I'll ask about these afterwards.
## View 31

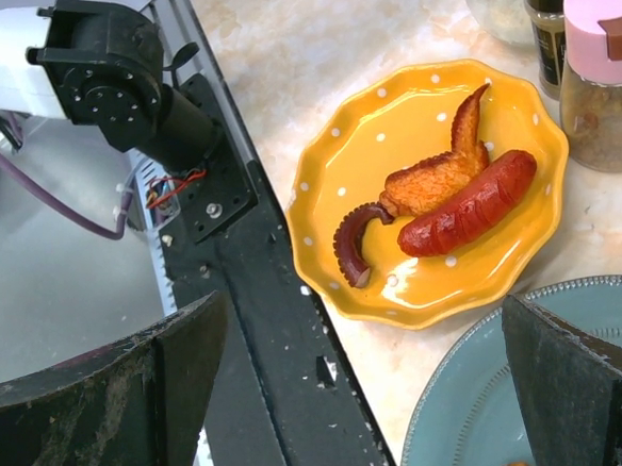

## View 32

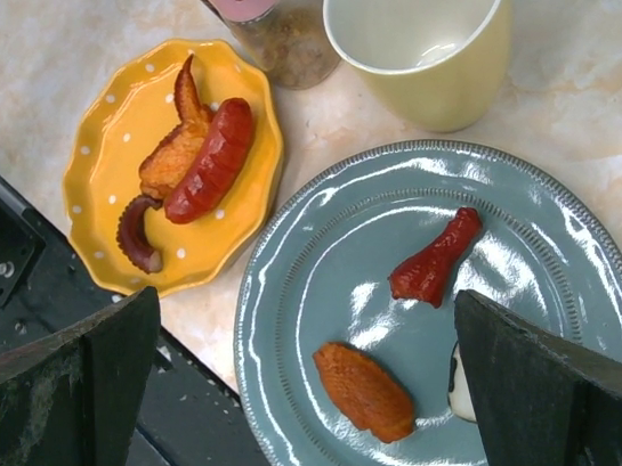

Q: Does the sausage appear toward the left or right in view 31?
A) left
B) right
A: B)
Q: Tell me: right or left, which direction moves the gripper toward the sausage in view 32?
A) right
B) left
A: B)
